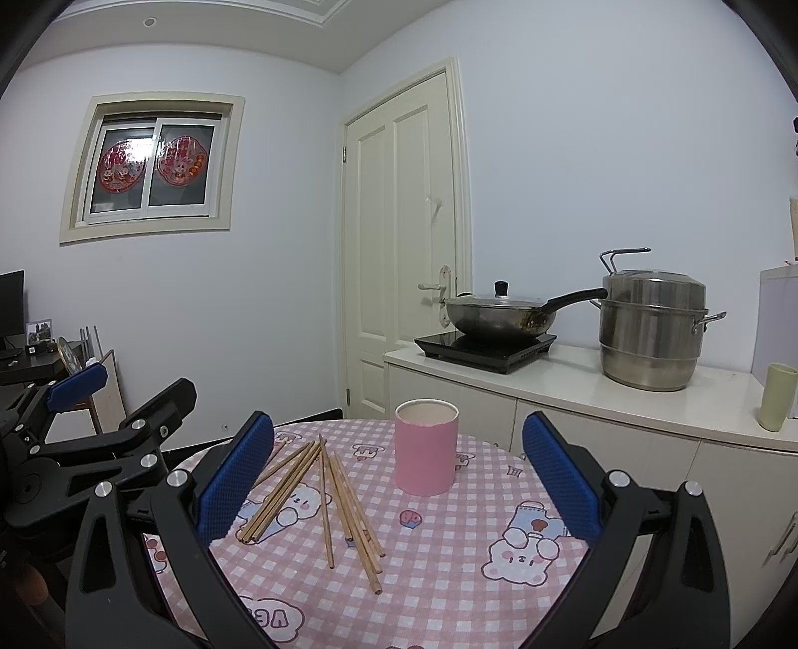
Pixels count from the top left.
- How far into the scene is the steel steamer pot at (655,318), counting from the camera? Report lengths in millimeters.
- 438 millimeters
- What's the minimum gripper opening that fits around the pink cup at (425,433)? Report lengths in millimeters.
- 75 millimeters
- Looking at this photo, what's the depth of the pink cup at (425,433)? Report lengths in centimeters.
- 33.7 centimeters
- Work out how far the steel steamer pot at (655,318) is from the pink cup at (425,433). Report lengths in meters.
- 0.493 meters
